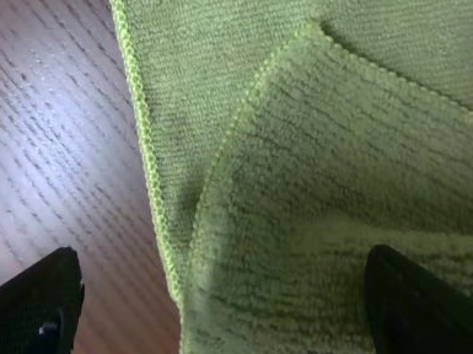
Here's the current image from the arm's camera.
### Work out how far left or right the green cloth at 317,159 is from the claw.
Right: 2.9cm.

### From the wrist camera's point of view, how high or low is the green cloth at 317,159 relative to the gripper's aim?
Up: 1.5cm.

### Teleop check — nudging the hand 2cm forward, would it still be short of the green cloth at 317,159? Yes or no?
Yes.

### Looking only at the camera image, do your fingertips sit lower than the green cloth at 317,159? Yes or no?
Yes.

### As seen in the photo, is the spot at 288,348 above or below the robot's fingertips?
Below.

